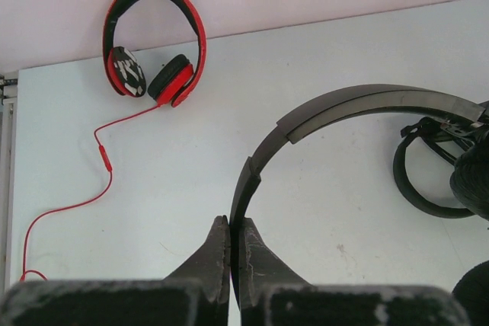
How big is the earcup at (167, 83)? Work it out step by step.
Physical size: about 8.2 cm
Edge pixels: (154, 98), (188, 60)
Apparent size = sqrt((188 - 154)^2 + (98 - 60)^2) = 51 px
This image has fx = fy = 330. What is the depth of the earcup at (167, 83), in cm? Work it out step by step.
Distance from the camera = focal length * physical size / apparent size = 330 * 8.2 / 51 = 53.1 cm
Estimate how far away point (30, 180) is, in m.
0.54
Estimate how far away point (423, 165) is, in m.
0.55
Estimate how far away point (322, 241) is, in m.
0.50
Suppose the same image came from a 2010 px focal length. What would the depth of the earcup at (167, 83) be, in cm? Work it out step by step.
Distance from the camera = focal length * physical size / apparent size = 2010 * 8.2 / 51 = 323.2 cm
